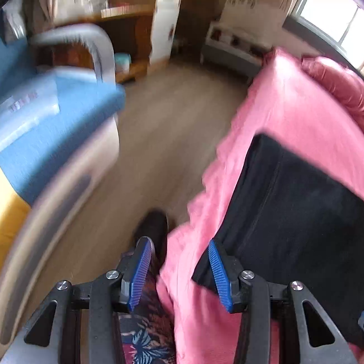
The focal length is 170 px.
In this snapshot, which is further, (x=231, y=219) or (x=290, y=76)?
(x=290, y=76)

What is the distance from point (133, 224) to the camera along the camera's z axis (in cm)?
56.7

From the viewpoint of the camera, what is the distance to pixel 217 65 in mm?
1318

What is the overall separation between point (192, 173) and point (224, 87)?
85.9cm

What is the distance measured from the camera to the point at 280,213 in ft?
0.490

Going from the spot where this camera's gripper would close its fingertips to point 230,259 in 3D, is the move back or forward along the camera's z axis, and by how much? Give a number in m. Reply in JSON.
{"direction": "back", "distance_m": 0.040}

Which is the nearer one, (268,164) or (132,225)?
(268,164)

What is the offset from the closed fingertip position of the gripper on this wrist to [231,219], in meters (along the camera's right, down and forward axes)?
(0.049, -0.010, 0.031)

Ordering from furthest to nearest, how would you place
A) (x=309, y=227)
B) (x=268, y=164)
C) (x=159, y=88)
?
(x=159, y=88)
(x=268, y=164)
(x=309, y=227)

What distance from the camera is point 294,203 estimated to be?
0.154 m

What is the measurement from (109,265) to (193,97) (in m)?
1.002

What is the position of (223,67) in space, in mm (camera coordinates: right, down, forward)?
(375, -1052, 1302)

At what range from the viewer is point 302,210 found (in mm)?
149

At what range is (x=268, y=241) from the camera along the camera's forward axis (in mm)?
138

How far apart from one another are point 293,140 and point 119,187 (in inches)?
22.60

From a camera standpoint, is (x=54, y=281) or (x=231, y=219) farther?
(x=54, y=281)

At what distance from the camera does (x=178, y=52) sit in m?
1.323

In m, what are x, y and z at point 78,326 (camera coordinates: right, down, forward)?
(-0.046, 0.063, 0.046)

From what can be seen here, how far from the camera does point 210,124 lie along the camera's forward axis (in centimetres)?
89.4

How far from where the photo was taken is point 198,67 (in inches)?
50.77

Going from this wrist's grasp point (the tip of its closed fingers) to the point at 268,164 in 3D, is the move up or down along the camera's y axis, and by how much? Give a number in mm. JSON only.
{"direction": "up", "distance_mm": 66}

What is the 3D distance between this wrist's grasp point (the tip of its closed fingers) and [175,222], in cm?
47.9

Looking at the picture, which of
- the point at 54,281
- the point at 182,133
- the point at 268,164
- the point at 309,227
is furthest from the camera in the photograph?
the point at 182,133

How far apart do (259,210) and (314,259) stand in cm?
8.4

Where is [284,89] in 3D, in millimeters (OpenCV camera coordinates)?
(276, -258, 365)

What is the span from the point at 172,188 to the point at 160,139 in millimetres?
257

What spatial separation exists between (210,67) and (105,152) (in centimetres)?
136.9
